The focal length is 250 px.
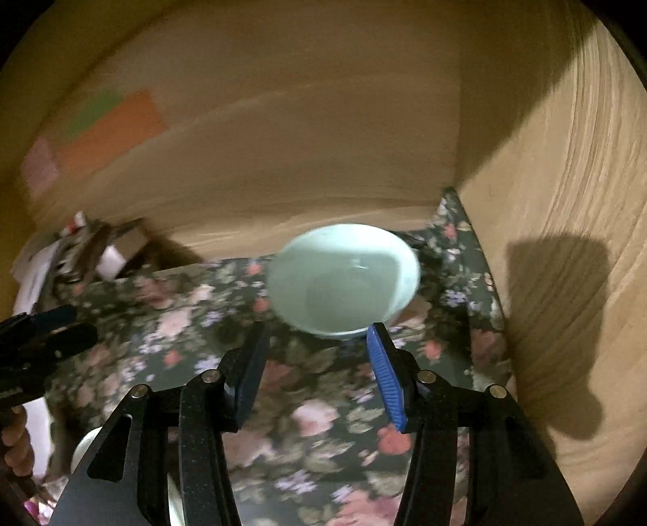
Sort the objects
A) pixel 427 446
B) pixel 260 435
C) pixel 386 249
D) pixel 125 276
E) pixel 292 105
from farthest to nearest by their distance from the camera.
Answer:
1. pixel 125 276
2. pixel 386 249
3. pixel 292 105
4. pixel 260 435
5. pixel 427 446

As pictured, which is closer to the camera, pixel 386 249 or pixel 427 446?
pixel 427 446

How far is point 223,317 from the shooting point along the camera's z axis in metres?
0.27

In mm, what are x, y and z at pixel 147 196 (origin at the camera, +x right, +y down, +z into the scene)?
(-229, -97, 271)

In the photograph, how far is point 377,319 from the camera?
0.24 metres

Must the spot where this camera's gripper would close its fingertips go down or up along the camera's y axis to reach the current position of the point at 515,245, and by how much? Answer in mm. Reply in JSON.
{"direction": "up", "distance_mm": 54}

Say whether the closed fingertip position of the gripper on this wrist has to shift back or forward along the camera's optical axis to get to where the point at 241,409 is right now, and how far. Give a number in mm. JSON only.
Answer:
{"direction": "back", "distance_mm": 62}

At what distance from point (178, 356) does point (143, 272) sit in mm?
128

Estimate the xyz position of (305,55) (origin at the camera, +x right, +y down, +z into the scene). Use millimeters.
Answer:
(-11, -191, 164)

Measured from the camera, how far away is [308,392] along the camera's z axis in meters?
0.20

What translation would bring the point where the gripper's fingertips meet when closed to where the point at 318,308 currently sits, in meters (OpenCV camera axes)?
(0.000, 0.006, 0.133)

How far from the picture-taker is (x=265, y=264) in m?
0.33

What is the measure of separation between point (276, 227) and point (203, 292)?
5.22 inches

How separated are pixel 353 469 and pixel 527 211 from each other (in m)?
0.23

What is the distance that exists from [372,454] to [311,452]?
0.159 ft

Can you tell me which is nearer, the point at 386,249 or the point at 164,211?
the point at 386,249

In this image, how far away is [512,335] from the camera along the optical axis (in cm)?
15.5

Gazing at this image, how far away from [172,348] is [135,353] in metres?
0.07

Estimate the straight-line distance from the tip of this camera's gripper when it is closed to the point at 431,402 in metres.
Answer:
0.08

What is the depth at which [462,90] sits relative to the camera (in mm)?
168

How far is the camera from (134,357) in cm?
24.3

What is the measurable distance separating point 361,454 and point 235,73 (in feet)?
1.14

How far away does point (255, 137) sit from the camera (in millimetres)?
227

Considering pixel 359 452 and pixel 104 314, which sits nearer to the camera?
pixel 359 452

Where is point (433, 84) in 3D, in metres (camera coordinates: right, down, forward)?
(0.112, -0.178, 0.173)

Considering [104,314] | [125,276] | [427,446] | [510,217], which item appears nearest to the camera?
[427,446]

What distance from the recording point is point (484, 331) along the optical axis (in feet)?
0.55
